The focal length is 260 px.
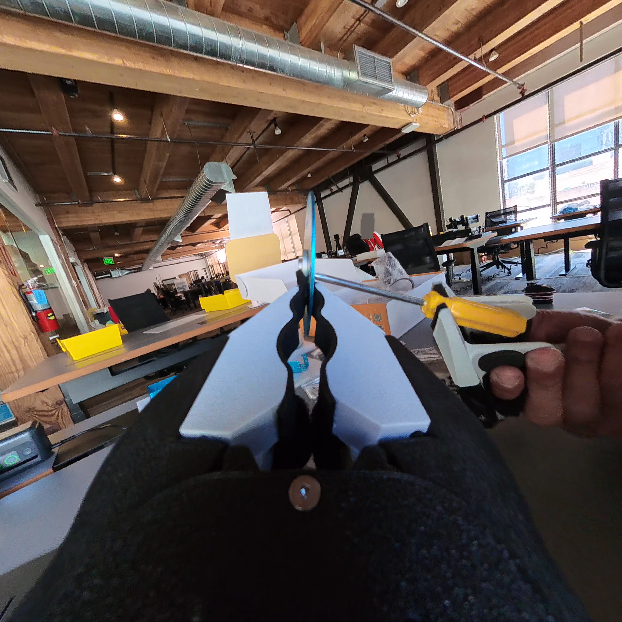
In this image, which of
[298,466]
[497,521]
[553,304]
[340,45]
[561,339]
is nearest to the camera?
[497,521]

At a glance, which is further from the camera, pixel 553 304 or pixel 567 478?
pixel 553 304

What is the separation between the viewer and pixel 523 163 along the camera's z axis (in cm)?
479.7

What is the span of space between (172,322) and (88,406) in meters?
1.705

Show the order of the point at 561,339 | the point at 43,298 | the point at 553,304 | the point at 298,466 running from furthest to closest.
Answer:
1. the point at 43,298
2. the point at 553,304
3. the point at 298,466
4. the point at 561,339

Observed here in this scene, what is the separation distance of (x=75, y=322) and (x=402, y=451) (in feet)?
21.248

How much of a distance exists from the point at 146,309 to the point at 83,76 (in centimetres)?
196.8

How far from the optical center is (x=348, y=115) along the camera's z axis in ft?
12.416

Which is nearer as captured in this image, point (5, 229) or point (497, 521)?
point (497, 521)

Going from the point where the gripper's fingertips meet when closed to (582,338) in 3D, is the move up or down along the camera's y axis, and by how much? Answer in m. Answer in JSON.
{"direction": "down", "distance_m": 0.033}

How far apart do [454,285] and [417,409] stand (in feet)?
14.110

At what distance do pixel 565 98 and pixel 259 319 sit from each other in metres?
6.702

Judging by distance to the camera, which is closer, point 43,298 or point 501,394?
point 501,394

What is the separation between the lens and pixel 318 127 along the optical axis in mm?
4556

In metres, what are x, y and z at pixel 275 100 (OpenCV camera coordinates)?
(-0.408, -2.437, 3.027)

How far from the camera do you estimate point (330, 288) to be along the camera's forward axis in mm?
860

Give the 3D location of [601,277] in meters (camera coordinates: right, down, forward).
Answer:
(1.858, -0.217, 1.672)

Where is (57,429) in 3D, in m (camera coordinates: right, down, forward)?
(-1.897, 0.887, 1.955)

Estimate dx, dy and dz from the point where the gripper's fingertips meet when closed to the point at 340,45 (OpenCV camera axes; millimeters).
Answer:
(370, -3295, 3104)

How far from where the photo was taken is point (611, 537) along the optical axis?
6.54 inches

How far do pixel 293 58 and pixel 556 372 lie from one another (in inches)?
137.01

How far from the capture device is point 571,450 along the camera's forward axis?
0.751 ft

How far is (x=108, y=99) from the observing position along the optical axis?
10.865 feet

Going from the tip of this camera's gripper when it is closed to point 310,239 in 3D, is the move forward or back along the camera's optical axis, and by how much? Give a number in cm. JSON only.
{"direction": "back", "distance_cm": 3.1}

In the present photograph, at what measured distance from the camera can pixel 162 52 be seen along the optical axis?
2275mm

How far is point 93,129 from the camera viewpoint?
12.498 ft

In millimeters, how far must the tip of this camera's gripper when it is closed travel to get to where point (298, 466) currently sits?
215
